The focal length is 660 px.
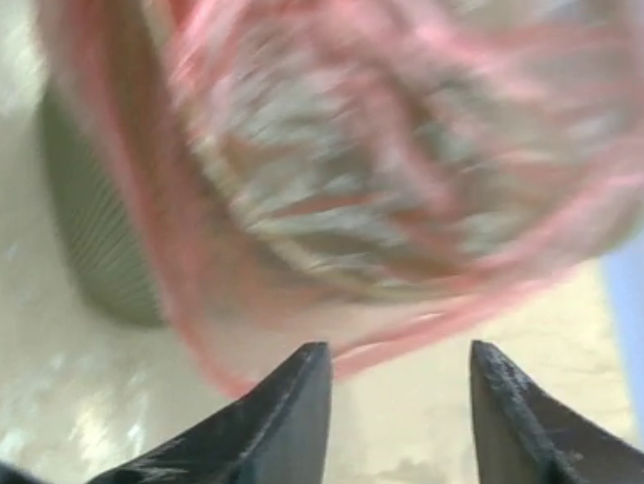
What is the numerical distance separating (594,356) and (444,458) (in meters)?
0.244

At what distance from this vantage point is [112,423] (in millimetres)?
450

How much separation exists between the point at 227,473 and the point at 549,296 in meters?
0.662

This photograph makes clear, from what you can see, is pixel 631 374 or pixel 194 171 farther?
pixel 631 374

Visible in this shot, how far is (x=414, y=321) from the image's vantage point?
243mm

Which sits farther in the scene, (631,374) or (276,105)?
(631,374)

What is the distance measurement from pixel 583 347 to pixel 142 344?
1.545 feet

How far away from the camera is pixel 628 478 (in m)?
0.068

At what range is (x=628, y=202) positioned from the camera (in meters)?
0.247

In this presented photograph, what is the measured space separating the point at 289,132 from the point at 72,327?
11.58 inches

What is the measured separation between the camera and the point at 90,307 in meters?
0.461

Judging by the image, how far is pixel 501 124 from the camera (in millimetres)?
241

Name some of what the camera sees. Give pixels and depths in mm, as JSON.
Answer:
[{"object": "bag", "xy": [357, 84], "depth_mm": 231}]

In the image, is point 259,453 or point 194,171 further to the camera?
point 194,171

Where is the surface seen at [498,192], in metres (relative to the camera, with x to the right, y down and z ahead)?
(0.064, -0.018, 0.235)

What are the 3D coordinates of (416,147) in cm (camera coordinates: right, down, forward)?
(3.3, -3.3, 23.1)

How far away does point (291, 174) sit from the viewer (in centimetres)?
21.6

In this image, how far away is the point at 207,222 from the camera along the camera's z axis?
219mm
